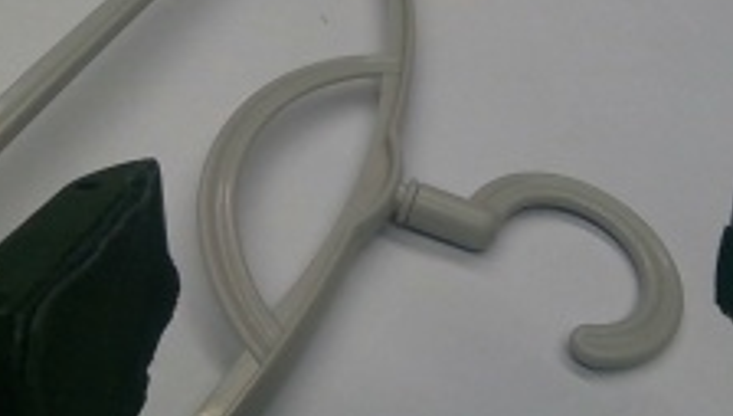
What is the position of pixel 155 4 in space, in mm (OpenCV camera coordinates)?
(-77, -75, 257)

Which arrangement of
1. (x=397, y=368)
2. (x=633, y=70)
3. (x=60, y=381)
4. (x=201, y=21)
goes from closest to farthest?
(x=60, y=381)
(x=397, y=368)
(x=201, y=21)
(x=633, y=70)

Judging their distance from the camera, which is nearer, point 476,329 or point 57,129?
point 476,329

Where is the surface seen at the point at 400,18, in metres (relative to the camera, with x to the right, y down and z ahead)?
(0.013, -0.073, 0.268)

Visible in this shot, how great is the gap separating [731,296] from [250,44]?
7.67 inches

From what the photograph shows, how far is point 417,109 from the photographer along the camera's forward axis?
24.0 centimetres

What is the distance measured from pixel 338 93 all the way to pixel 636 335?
4.70 inches

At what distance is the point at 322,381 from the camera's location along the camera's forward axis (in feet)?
0.55

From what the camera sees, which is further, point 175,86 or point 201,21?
point 201,21

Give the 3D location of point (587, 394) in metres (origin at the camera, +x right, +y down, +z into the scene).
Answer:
(0.054, 0.045, 0.177)

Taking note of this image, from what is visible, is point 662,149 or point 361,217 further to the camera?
point 662,149

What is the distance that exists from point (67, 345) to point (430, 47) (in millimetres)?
217

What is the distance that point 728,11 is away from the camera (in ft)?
1.05

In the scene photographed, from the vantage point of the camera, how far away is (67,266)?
7.0 cm

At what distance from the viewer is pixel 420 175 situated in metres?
0.22

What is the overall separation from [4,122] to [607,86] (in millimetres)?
206

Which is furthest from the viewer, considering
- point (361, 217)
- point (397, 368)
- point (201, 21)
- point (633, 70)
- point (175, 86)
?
point (633, 70)

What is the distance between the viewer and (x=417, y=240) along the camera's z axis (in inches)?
7.92

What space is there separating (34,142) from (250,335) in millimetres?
90

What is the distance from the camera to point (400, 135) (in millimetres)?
225

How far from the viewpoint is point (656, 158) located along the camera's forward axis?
9.51 inches

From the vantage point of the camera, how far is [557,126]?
0.805 feet

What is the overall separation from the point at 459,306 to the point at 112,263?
0.407 ft
